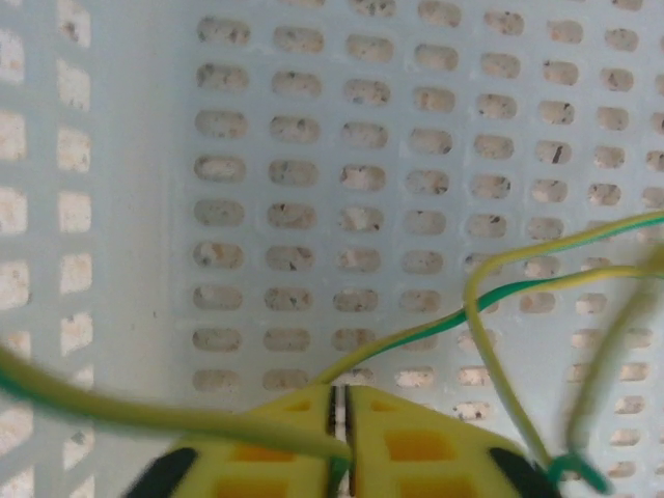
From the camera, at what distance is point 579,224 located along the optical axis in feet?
0.34

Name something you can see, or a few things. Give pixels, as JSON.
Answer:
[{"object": "yellow-green cable", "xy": [415, 332]}]

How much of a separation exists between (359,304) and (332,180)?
0.03 meters

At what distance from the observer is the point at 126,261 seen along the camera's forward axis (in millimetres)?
90

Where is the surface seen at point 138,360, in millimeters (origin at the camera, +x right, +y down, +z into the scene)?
(-45, 25, 92)

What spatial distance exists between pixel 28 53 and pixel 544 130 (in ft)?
0.38

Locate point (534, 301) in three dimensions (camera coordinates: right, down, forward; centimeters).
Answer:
(4.7, 1.1, 9.5)

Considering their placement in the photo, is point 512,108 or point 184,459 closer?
point 184,459

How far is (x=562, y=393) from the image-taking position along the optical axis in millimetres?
99

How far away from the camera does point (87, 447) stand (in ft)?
0.30

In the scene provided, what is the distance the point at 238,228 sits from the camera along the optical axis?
93 mm

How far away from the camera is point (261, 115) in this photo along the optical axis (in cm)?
9.2

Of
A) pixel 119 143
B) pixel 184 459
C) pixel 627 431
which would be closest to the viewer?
pixel 184 459

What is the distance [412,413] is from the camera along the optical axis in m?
0.07

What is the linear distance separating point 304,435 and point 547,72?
9.9 centimetres

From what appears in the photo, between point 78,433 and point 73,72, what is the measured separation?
79mm

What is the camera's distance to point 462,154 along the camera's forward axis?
0.321 ft

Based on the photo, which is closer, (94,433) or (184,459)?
(184,459)
